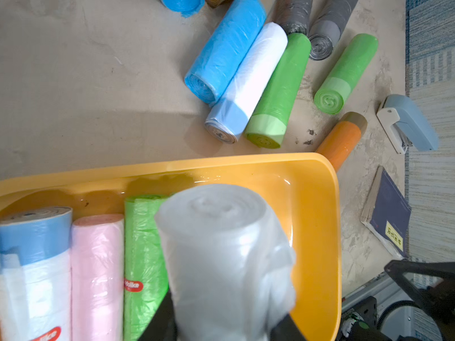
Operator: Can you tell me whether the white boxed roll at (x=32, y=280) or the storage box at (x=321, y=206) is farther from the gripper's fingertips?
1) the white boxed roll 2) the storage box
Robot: 2
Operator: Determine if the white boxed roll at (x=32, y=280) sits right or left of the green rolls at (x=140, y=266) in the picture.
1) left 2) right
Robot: 1
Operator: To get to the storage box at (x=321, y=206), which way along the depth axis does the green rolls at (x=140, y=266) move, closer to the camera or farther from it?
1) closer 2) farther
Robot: 2
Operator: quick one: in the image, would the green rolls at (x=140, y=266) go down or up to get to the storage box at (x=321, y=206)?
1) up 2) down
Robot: 1
